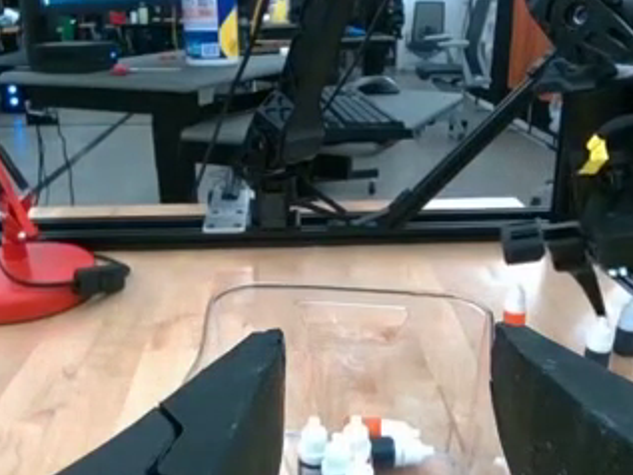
closer to viewer the spot at (220, 94) vs the spot at (154, 348): spot at (154, 348)
the spot at (84, 78) observed depth (cm): 115.5
lens-to-spot at (182, 278) distance (cm): 67.3
closer to camera (the spot at (356, 156) vs the spot at (32, 414)): spot at (32, 414)
